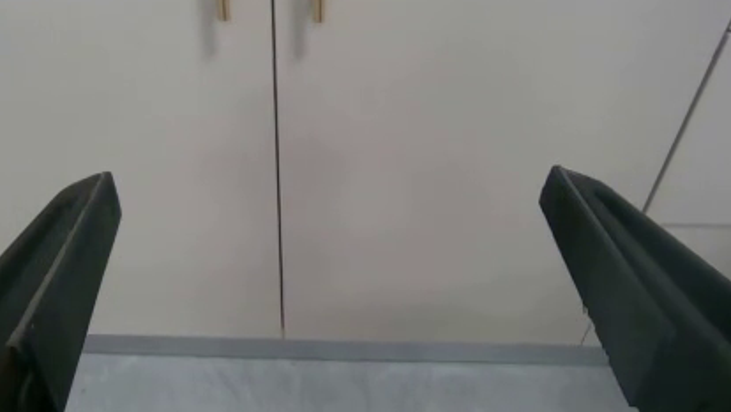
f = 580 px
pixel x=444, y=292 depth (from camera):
72.5 cm.
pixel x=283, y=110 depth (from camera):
55.4 cm.
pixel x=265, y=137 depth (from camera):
57.1 cm.
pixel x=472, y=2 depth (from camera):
50.7 cm.
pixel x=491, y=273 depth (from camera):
70.8 cm.
